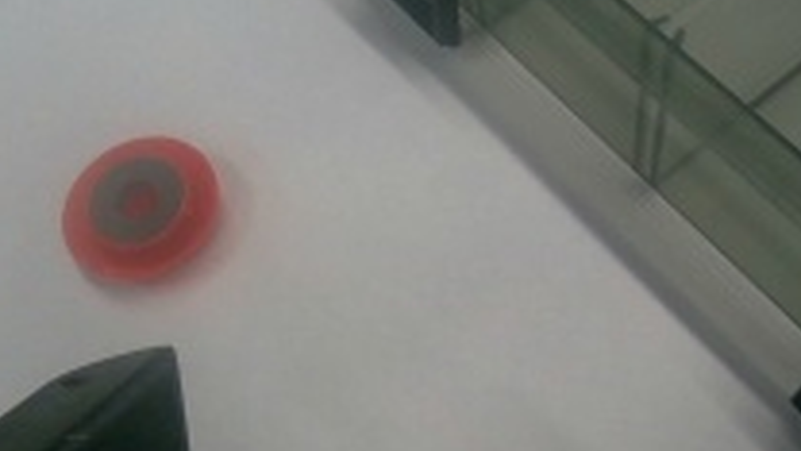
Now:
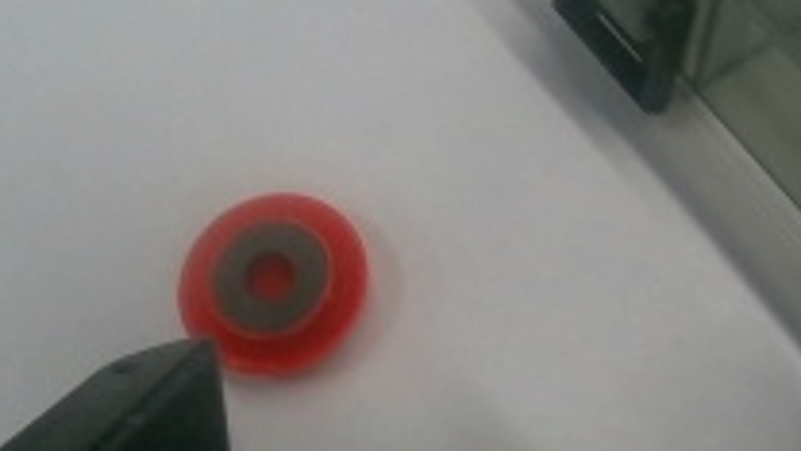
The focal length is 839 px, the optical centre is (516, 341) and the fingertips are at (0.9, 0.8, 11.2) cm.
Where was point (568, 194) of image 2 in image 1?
[385, 119]
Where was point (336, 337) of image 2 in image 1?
[194, 244]
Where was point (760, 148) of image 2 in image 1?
[538, 66]
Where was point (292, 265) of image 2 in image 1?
[155, 190]
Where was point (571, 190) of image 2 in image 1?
[388, 116]
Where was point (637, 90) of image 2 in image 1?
[430, 27]
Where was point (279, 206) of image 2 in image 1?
[145, 147]
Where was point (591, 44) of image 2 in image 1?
out of view
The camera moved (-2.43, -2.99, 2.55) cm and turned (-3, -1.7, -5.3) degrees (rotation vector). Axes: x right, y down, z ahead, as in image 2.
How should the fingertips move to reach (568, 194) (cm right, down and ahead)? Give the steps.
Same point in image 1: (385, 119)
Lens distortion: small
Without the rotation = (385, 119) rotated by (3, 1.7, 5.3) degrees = (432, 62)
Shift in x = 432 - 568 = -136 px
Pixels from centre = 432 - 516 = -84 px
Depth = (focal length * move right - pixels from centre * move ahead) / shift = (839 * (-2.43) - (-84) * 2.55) / (-136) = (-2038.77 - (-214.2)) / (-136) = -1824.57 / (-136) = 13.4 cm
Right of the camera = (x - centre x) * depth / focal length = (568 - 516) * 13.4 / 839 = 0.8 cm
Down from the camera = (y - centre y) * depth / focal length = (194 - 341) * 13.4 / 839 = -2.3 cm
From the fingertips = (right, down, depth) - fingertips = (0.8, -2.3, 13.4) - (0.9, 0.8, 11.2) = (-0.1, -3.1, 2.2) cm
Between the fingers? no
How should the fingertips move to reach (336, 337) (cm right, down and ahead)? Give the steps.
Same point in image 1: (194, 244)
Lens distortion: small
Without the rotation = (194, 244) rotated by (3, 1.7, 5.3) degrees = (232, 172)
Shift in y = 172 - 337 = -165 px
Pixels from centre = 172 - 341 = -169 px
Depth = (focal length * move down - pixels from centre * move ahead) / shift = (839 * (-2.99) - (-169) * 2.55) / (-165) = (-2508.61 - (-430.95)) / (-165) = -2077.66 / (-165) = 12.6 cm
Right of the camera = (x - centre x) * depth / focal length = (336 - 516) * 12.6 / 839 = -2.7 cm
Down from the camera = (y - centre y) * depth / focal length = (337 - 341) * 12.6 / 839 = -0.1 cm
From the fingertips = (right, down, depth) - fingertips = (-2.7, -0.1, 12.6) - (0.9, 0.8, 11.2) = (-3.6, -0.9, 1.4) cm
Between the fingers? no
